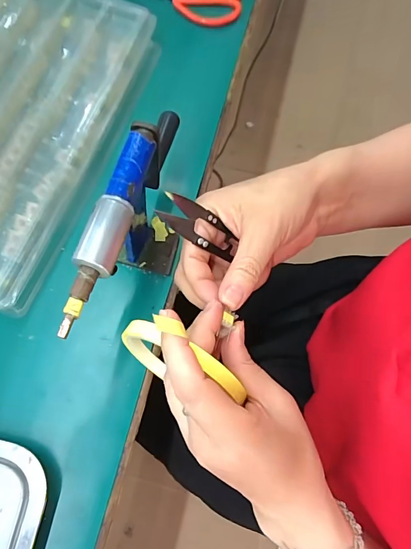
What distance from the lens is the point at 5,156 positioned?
33.6 cm

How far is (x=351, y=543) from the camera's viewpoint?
216 mm

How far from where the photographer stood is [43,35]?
39.3 centimetres

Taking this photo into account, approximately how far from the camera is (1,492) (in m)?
0.245

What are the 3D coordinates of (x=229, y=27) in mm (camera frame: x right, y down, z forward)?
(15, -265, 455)

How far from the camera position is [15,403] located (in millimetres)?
283

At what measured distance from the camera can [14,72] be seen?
0.358 metres

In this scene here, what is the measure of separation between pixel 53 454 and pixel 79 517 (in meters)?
0.054

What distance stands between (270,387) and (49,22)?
42.4 cm

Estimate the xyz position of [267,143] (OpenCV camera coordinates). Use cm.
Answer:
(18.5, -43.4, 140.9)

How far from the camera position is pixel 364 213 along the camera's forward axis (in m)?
0.316

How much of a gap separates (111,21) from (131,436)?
0.405 m

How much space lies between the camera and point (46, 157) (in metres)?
0.331

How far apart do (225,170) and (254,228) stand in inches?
40.46

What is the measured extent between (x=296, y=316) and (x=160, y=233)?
0.191 metres

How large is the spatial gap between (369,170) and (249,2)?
0.944ft

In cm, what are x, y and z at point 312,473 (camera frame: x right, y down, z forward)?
(5.8, 11.8, 21.0)

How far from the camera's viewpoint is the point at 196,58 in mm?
467
